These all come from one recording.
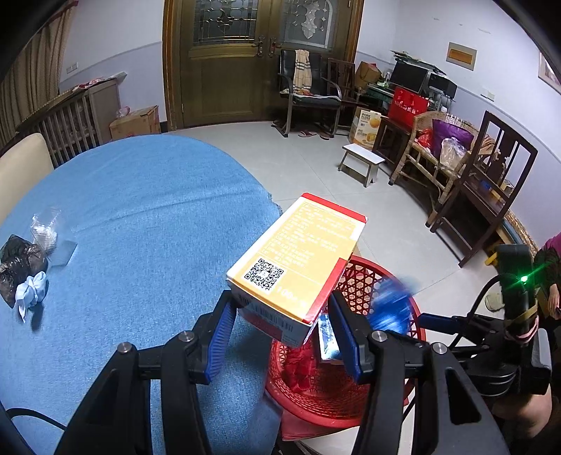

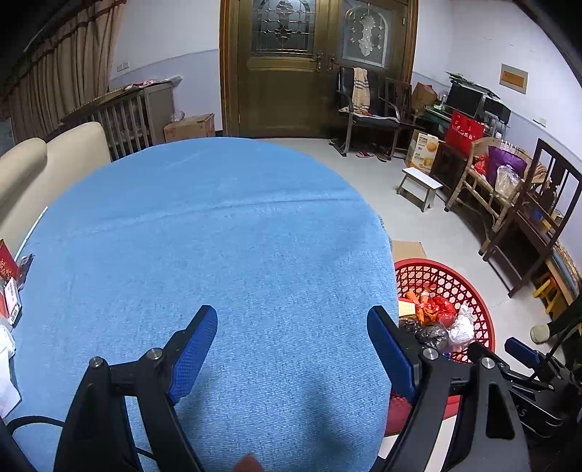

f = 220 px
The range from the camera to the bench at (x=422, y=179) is 1.40 metres.
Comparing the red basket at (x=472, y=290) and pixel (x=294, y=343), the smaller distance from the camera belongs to pixel (x=294, y=343).
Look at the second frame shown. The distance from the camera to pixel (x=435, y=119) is 1.73 metres.
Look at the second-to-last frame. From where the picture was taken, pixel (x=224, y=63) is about 1.70 metres away.
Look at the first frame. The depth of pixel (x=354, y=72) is 1.96 metres.
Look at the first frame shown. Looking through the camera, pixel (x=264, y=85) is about 2.04 metres away.
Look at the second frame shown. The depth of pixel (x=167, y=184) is 0.38 metres.
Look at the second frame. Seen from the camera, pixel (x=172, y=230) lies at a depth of 0.29 metres.
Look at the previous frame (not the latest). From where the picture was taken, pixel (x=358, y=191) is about 1.47 metres away.
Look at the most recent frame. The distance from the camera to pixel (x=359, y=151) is 2.21 metres.
